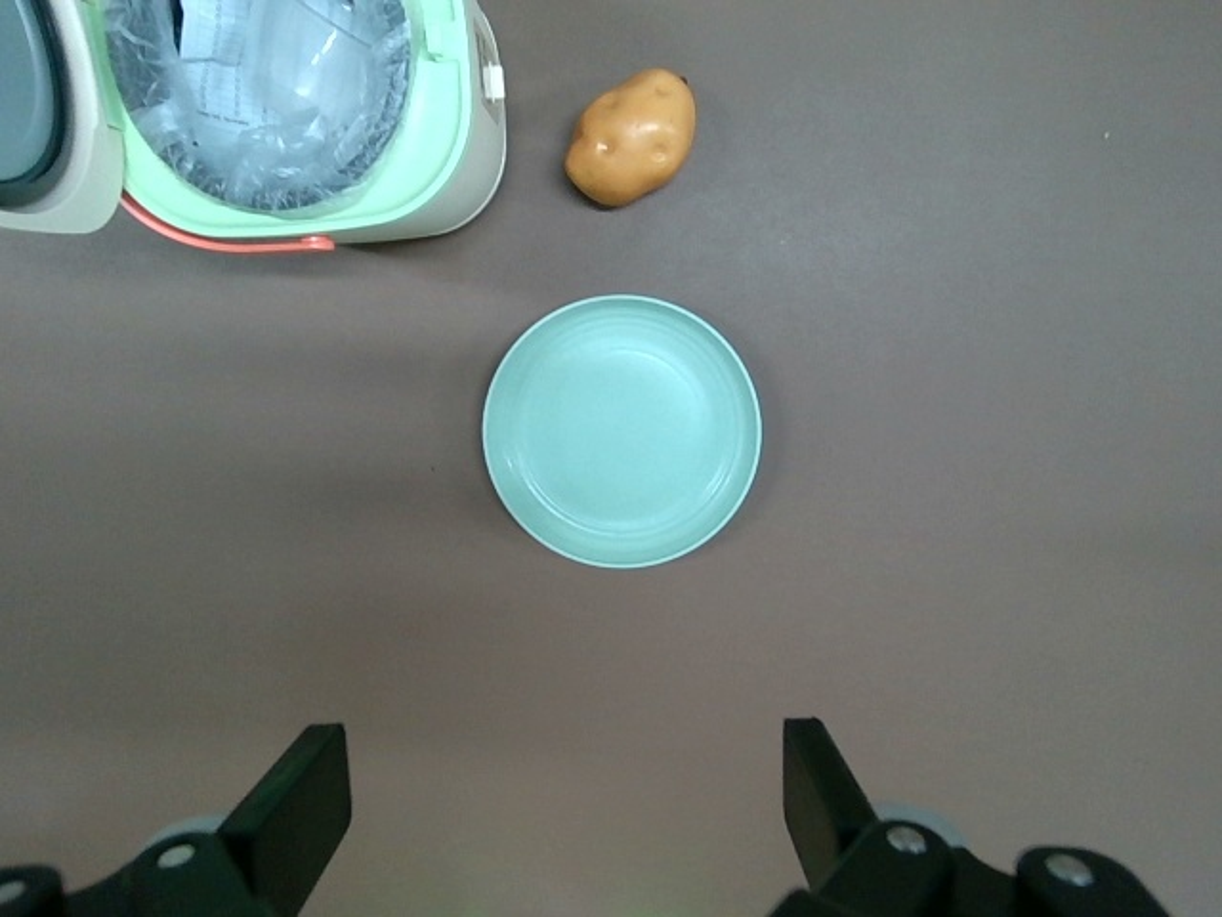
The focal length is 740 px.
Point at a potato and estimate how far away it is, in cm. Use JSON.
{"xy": [631, 140], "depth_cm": 45.1}
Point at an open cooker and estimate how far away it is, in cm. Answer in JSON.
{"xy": [308, 115], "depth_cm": 34.7}
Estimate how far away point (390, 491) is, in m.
0.558
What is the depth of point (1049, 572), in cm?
56.2
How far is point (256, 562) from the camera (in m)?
0.572
